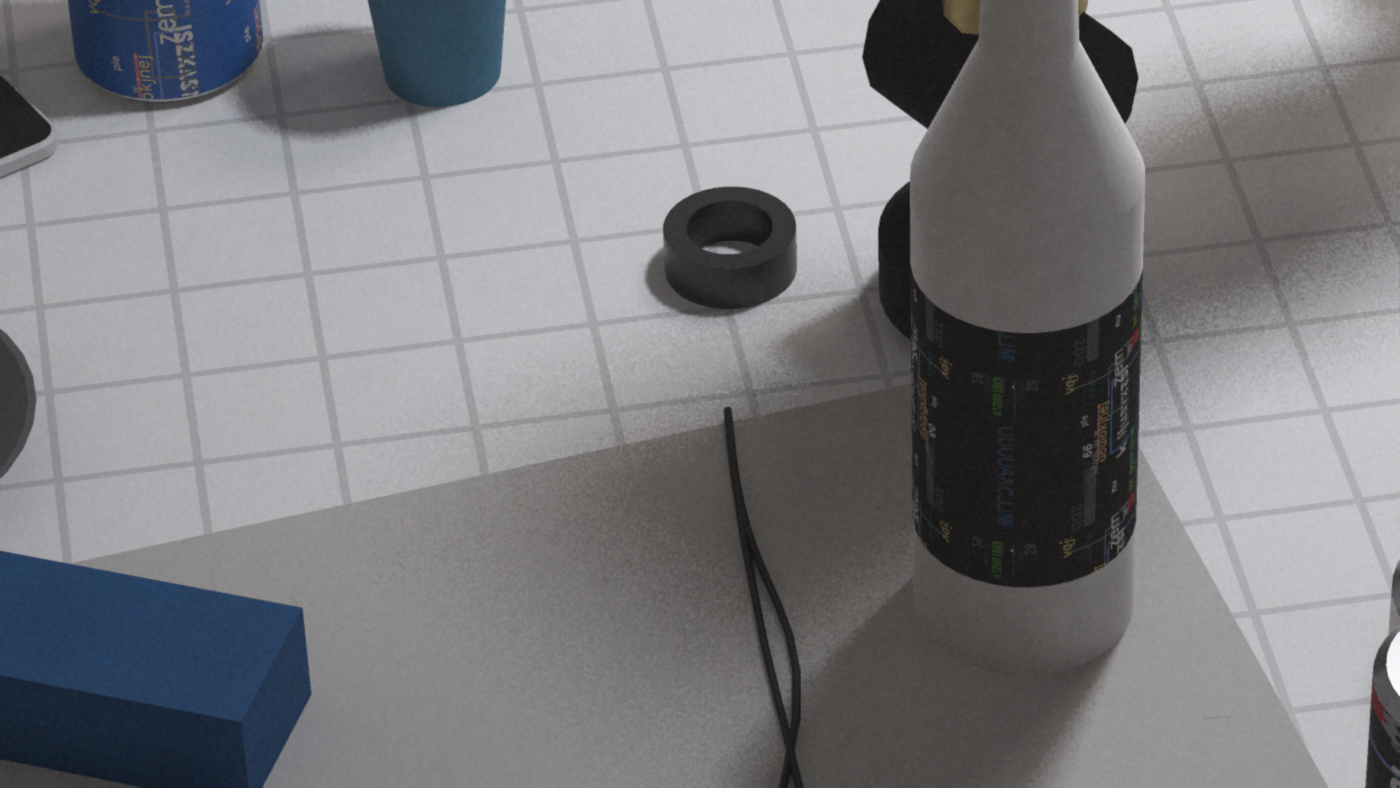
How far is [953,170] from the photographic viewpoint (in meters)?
1.75

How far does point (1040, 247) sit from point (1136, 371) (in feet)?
0.28

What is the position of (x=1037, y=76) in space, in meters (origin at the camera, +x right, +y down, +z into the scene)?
(0.106, -0.100, 1.728)

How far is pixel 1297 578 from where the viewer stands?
1.90 metres

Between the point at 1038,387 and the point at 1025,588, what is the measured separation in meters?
0.09

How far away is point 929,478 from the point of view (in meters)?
1.83

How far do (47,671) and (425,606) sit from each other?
14.6 centimetres

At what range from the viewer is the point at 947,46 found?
192.8cm

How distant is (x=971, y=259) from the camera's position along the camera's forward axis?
1755 millimetres

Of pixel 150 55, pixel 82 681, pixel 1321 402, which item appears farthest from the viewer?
pixel 150 55

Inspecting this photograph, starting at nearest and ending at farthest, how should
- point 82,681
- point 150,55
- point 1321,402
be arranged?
point 82,681 < point 1321,402 < point 150,55

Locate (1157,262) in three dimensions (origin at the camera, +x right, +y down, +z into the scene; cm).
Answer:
(17.0, -4.9, 203.6)

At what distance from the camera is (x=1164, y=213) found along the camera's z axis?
205.9 centimetres

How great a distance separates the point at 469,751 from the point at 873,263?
296mm

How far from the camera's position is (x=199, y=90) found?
2.13 m

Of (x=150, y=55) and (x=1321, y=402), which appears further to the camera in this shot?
(x=150, y=55)

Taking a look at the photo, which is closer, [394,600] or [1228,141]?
[394,600]

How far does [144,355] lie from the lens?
6.603 ft

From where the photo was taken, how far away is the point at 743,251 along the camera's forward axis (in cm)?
204.9

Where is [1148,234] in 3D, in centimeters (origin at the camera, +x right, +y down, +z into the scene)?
(16.7, -6.0, 204.9)

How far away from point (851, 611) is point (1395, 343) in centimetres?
24.5

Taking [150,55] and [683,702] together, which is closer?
[683,702]

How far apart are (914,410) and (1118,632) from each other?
114mm
